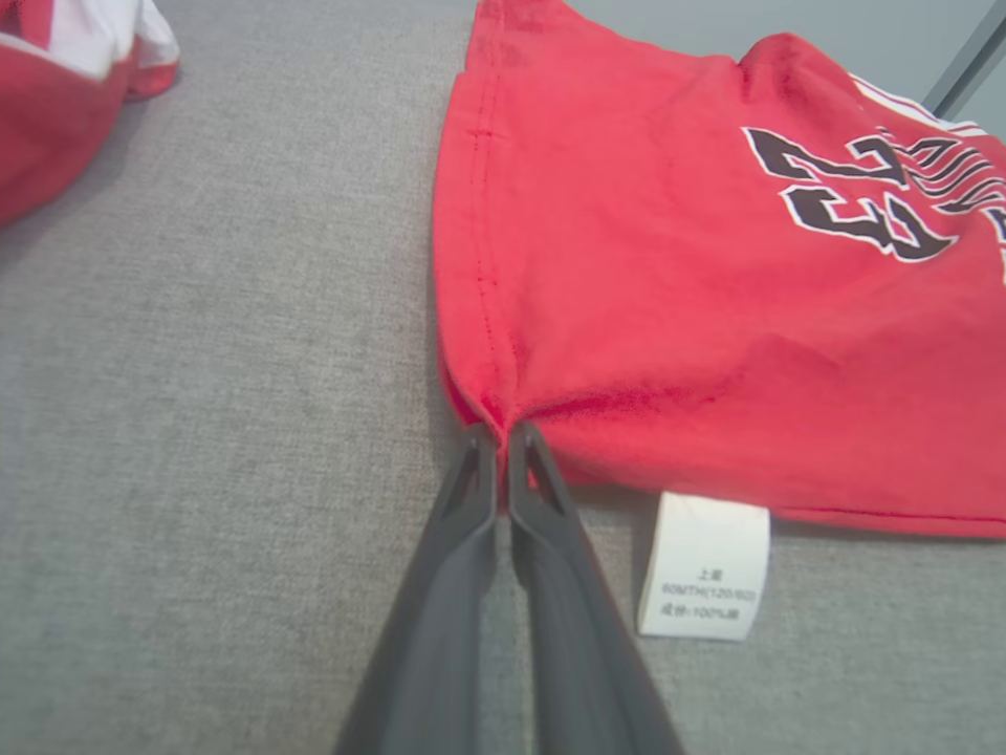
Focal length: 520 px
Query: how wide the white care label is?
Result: around 2.8 cm
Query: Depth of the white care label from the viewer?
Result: around 11.4 cm
